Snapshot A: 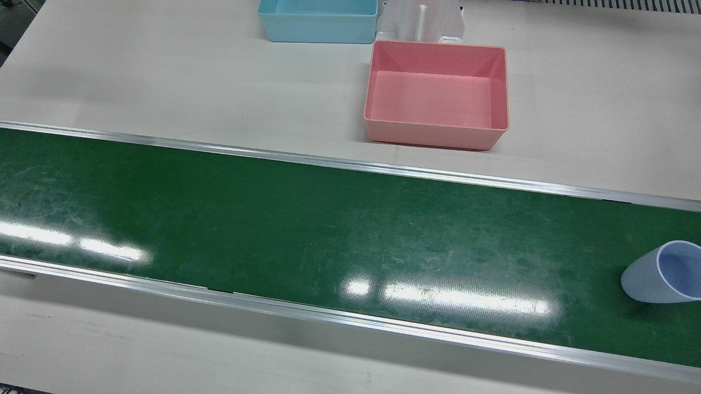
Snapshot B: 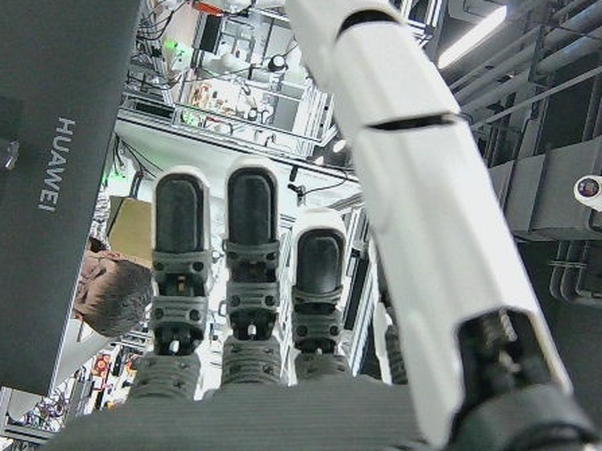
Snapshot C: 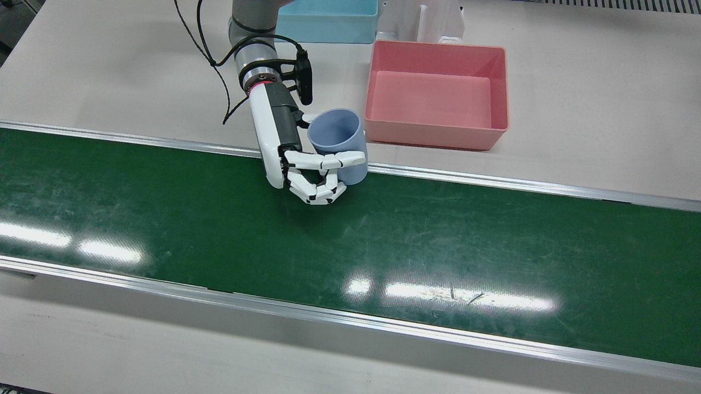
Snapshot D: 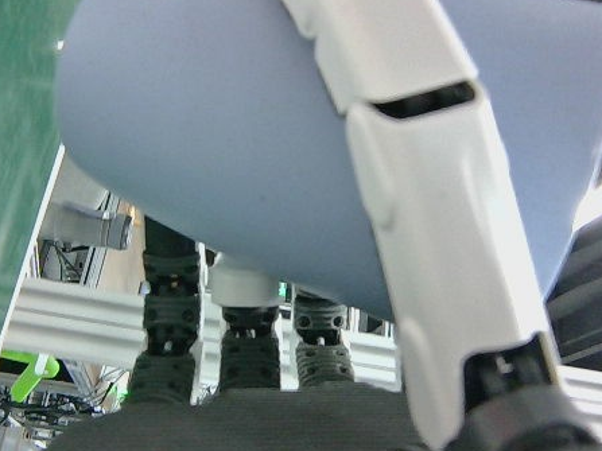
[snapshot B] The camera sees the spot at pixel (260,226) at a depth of 20 cm.
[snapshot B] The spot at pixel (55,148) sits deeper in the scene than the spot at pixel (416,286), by 60 cm.
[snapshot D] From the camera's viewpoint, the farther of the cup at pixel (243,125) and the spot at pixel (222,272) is the spot at pixel (222,272).
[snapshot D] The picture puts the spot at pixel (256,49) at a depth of 10 cm.
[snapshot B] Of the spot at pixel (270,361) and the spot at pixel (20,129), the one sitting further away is the spot at pixel (20,129).
